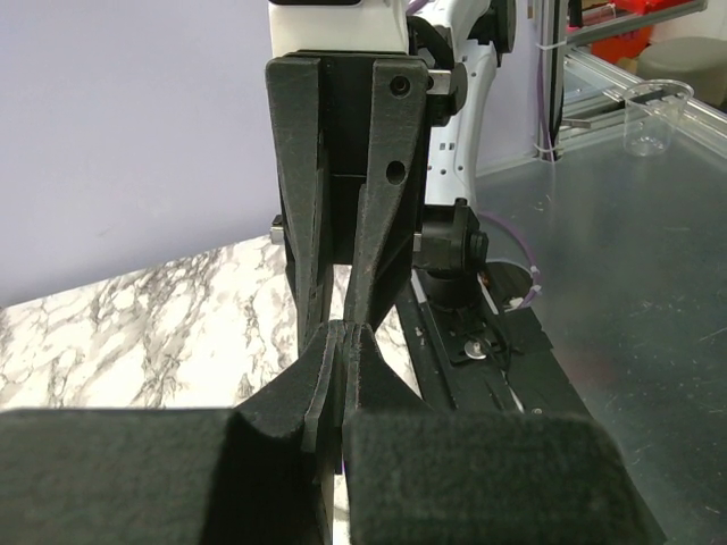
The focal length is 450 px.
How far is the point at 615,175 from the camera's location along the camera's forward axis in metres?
0.69

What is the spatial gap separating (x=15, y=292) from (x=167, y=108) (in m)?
0.48

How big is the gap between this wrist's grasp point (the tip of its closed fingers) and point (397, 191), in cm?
6.1

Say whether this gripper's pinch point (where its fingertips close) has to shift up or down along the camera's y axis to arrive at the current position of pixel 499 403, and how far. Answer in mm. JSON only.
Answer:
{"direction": "down", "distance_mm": 112}

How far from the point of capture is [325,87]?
0.18m

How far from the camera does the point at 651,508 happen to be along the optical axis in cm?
36.5

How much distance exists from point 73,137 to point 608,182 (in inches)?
32.24

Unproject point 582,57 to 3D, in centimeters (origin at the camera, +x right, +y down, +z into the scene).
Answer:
(50.8, -52.2, 104.1)

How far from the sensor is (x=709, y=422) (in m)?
0.40

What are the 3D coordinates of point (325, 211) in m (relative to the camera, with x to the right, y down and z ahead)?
(-0.018, -0.028, 0.190)

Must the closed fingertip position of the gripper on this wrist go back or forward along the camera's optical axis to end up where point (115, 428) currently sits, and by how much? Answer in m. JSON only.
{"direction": "back", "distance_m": 0.116}

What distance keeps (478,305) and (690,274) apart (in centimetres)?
25.1

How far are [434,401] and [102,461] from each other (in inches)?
18.83

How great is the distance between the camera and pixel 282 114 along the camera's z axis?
17.6cm

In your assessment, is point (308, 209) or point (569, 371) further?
point (569, 371)

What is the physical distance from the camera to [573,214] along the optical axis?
64.8 cm

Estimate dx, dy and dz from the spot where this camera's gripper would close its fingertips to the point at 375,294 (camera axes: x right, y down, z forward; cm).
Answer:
(1.0, -1.2, 2.7)

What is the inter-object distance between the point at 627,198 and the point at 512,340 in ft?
1.03

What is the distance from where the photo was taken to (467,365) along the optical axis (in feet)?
1.66

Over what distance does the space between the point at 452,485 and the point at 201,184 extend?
0.78 meters

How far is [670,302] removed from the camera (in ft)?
1.65

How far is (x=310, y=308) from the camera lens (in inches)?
6.78

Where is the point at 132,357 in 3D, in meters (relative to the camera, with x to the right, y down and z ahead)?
(-0.337, 0.113, 0.634)

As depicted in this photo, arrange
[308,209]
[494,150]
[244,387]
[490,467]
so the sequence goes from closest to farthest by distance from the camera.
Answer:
[490,467]
[308,209]
[244,387]
[494,150]

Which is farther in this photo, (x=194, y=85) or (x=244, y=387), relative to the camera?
(x=194, y=85)

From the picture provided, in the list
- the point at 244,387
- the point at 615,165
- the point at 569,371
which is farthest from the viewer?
the point at 615,165

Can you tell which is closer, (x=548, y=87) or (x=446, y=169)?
(x=446, y=169)
